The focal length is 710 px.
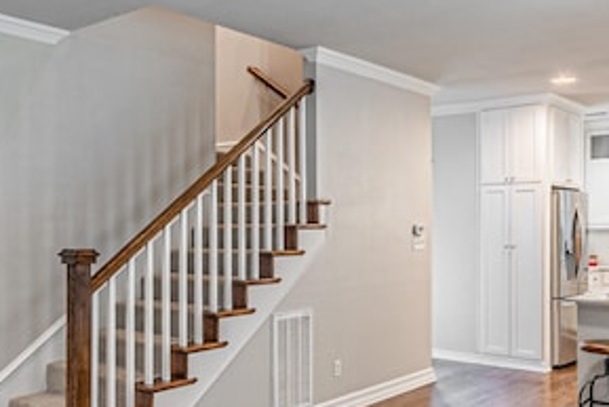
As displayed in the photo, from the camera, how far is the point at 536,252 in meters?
6.82

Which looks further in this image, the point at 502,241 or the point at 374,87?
the point at 502,241

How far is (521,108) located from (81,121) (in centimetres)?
421

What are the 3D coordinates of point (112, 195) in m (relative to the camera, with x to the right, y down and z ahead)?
(-1.33, -0.05, 4.95)

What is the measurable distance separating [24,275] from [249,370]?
1.53 meters

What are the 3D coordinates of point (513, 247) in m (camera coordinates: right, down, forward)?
(2.05, 0.44, 6.97)

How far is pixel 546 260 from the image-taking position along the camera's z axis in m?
6.75

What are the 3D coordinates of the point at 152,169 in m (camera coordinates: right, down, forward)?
(-1.11, -0.24, 5.23)

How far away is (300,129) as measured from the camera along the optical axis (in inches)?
199

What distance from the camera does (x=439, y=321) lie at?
7534 mm

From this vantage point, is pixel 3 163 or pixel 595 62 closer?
pixel 3 163

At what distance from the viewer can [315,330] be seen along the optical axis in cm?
504

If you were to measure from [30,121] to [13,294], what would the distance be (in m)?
1.08

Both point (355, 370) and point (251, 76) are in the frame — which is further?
point (251, 76)

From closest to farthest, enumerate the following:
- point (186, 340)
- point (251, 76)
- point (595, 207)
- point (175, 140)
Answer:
point (186, 340), point (175, 140), point (251, 76), point (595, 207)

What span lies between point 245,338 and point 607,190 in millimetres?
5711

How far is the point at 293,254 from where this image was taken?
4781mm

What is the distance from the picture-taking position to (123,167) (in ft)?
16.5

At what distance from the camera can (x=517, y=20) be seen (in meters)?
4.42

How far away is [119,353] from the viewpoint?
4437mm

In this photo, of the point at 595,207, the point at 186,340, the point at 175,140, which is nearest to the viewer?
the point at 186,340

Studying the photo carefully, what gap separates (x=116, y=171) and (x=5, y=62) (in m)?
1.02

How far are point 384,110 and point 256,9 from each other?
186 cm
